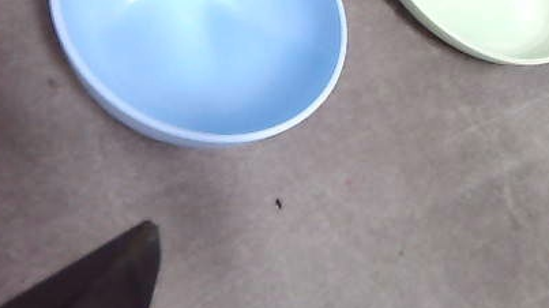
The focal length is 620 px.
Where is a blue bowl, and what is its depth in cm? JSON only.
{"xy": [198, 17], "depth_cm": 33.4}
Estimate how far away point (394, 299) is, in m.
0.329
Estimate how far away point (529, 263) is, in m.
0.379
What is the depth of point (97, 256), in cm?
10.5
